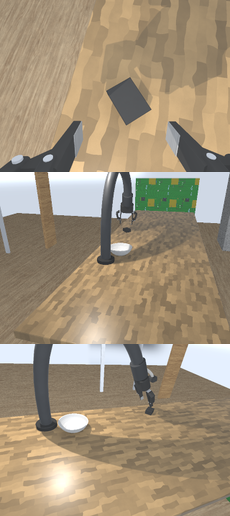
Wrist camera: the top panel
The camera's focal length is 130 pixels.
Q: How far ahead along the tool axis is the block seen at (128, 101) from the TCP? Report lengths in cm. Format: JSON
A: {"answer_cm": 5.7}
